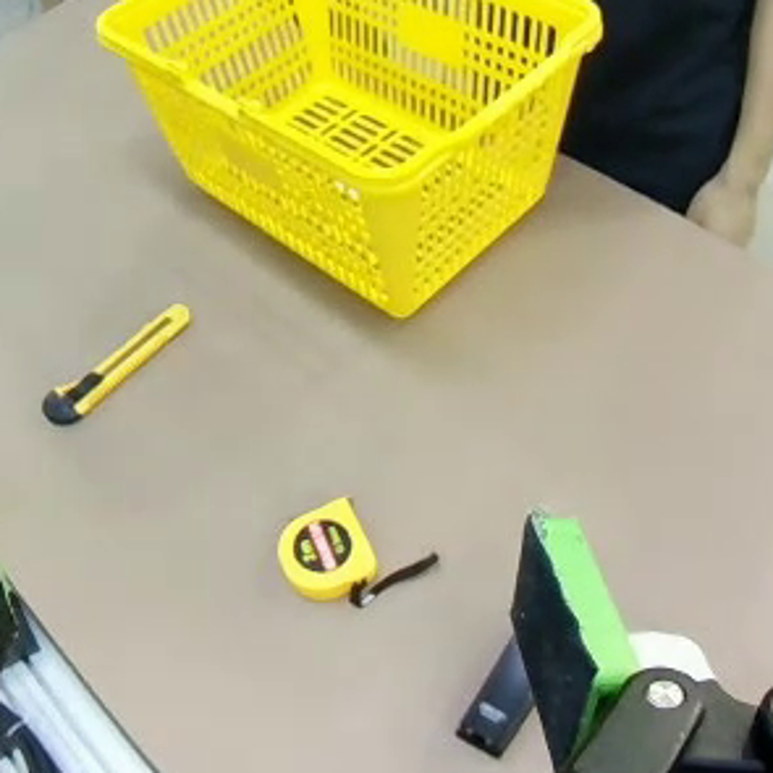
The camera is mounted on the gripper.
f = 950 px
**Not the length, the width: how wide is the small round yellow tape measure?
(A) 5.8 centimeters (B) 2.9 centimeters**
(A) 5.8 centimeters

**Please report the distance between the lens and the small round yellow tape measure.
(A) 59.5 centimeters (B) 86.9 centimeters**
(A) 59.5 centimeters

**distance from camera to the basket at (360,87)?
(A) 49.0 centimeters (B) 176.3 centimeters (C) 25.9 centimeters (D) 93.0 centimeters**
(D) 93.0 centimeters

